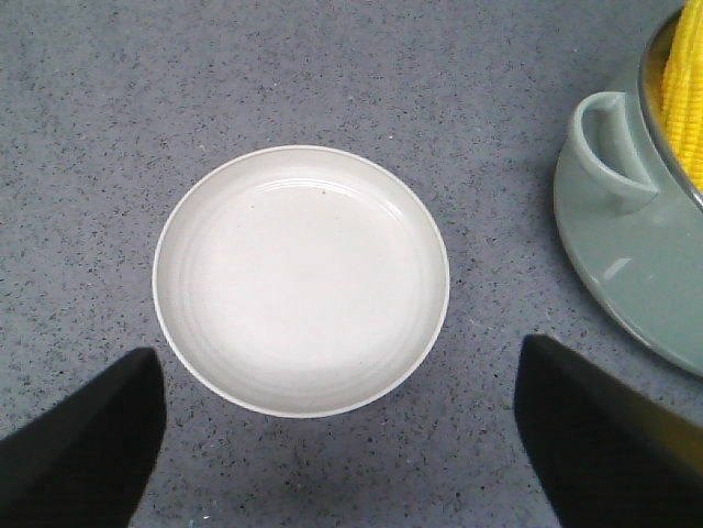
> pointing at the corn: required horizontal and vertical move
Right 200 millimeters and up 39 millimeters.
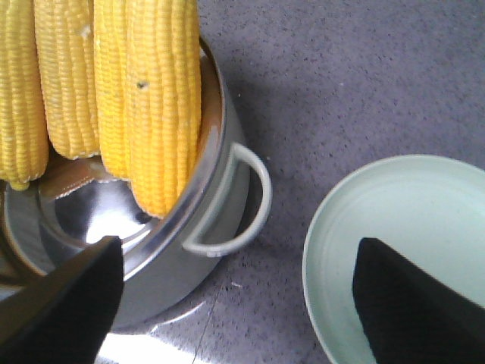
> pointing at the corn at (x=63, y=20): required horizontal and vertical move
Left 119 millimeters and up 73 millimeters.
